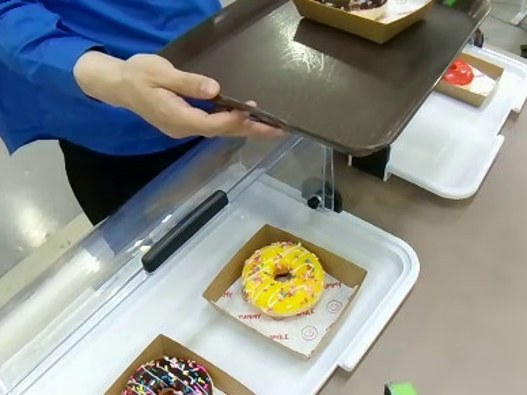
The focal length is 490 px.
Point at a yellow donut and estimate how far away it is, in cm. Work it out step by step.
Pixel: (283, 276)
Edges: (242, 279), (323, 279)
Size in the image = 323 - 242 = 81 px
Physical size: about 9.1 cm
Depth = focal length * physical size / size in the image = 490 * 9.1 / 81 = 55.0 cm
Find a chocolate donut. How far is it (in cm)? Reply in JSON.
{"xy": [169, 391], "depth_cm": 46.6}
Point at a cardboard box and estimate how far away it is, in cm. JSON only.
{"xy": [380, 31], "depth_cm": 47.8}
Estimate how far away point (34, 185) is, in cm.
192.5
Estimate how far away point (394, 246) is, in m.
0.567
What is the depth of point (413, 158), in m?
0.683
